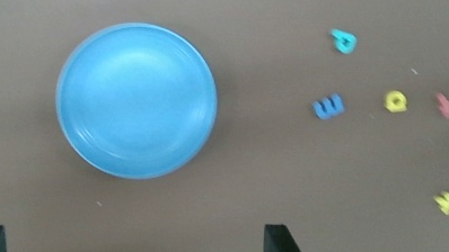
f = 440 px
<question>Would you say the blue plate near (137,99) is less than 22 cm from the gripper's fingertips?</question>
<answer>No.</answer>
